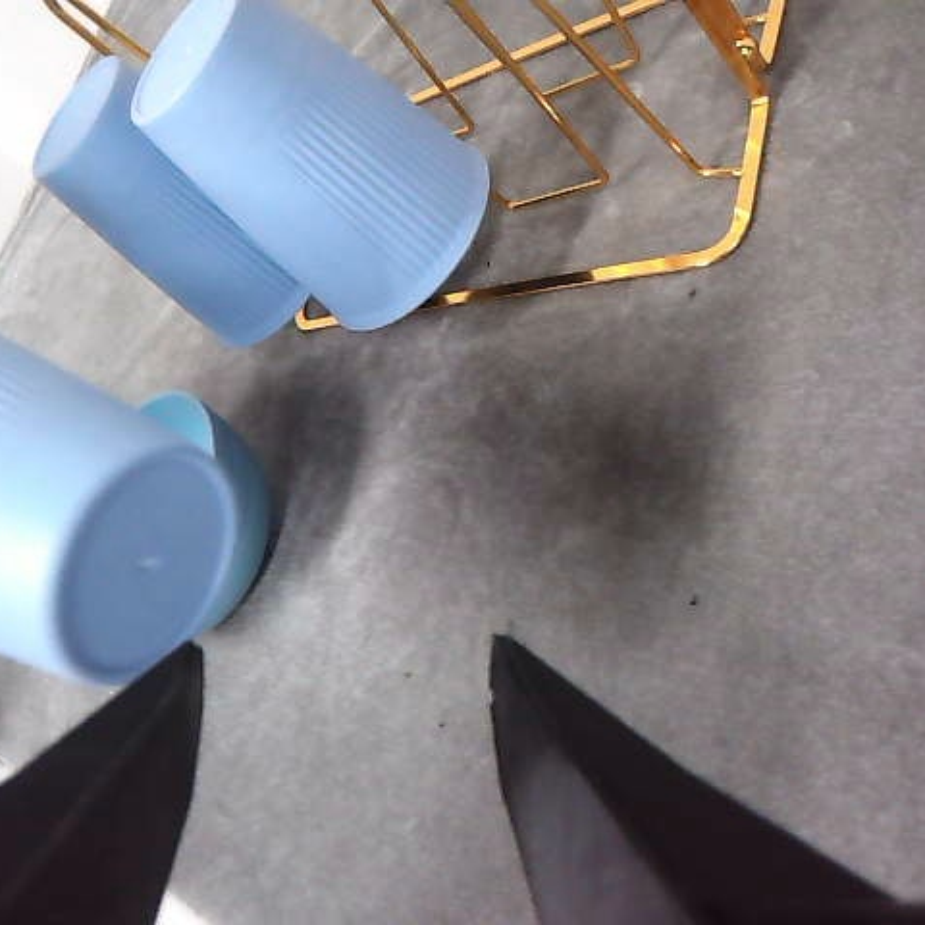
Measured from the fingertips in the gripper frame, the cup at column 97, row 162 lies 0.091 m left, 0.058 m up and 0.237 m forward.
